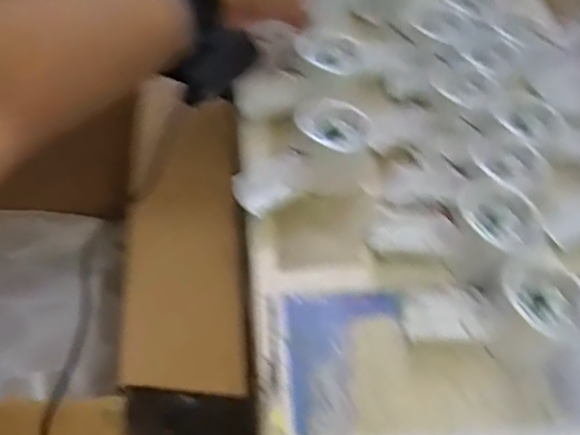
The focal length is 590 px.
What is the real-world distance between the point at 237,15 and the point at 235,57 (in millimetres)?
49

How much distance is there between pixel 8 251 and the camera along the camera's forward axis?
67.6 cm

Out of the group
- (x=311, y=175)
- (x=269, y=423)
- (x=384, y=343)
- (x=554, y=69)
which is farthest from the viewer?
(x=554, y=69)

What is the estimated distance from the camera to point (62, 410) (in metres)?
0.350

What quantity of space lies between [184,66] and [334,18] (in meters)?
0.216

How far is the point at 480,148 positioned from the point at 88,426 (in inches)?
13.96

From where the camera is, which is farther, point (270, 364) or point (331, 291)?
point (331, 291)

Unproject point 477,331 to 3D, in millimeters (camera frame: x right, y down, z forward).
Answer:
(132, 80, 410)

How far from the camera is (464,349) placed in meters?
0.408

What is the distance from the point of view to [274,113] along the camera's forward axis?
0.520 m

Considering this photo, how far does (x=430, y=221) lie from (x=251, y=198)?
0.139m

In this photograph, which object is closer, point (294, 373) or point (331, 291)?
point (294, 373)

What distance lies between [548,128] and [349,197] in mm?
181

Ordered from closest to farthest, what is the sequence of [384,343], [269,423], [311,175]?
[269,423], [384,343], [311,175]

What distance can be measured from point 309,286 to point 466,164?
0.537 ft

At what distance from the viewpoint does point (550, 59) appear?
587 mm

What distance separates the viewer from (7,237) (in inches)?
26.30

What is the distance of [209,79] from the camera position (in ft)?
1.458

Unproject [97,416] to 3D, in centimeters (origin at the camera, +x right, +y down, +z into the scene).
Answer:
(-11.6, 12.0, 35.5)

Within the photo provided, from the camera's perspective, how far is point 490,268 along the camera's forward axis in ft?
1.340

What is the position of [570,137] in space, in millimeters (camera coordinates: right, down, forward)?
(236, -67, 491)

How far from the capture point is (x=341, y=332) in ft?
1.353

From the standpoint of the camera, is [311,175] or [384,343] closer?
[384,343]
